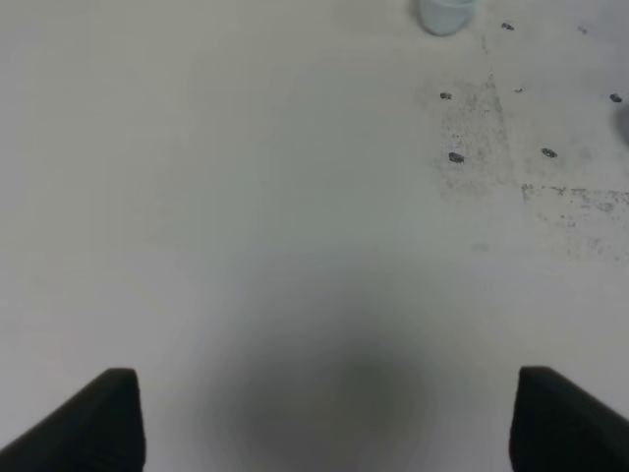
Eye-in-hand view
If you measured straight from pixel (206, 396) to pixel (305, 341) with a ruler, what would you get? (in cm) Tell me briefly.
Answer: Approximately 6.1 cm.
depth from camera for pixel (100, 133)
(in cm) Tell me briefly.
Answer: Maybe 41.7 cm.
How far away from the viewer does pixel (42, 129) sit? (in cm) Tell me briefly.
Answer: 41.5 cm from the camera.
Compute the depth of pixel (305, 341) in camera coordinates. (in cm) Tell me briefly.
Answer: 34.0 cm.
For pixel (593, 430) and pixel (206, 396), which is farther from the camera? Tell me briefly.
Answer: Pixel (206, 396), by depth.
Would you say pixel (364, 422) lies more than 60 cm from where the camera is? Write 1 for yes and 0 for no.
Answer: 0
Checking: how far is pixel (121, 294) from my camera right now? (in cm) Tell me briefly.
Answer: Looks like 34.8 cm.
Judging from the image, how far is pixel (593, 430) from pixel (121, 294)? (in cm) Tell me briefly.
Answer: Best guess: 29.9 cm.
